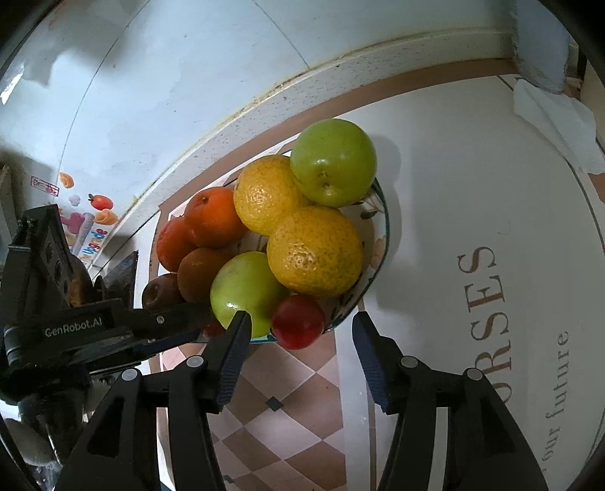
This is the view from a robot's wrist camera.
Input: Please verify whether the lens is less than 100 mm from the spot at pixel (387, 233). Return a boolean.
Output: false
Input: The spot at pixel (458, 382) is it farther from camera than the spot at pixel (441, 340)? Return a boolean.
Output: false
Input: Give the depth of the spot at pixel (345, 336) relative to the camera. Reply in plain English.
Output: The distance between the camera and the spot at pixel (345, 336) comes out to 159 mm.
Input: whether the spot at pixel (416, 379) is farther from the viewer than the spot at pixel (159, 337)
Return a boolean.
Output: false
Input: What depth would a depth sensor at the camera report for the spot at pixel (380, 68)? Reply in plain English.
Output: Looking through the camera, the spot at pixel (380, 68) is about 184 mm away.
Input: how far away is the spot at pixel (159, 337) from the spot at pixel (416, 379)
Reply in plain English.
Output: The distance of the spot at pixel (416, 379) from the spot at pixel (159, 337) is about 137 mm.
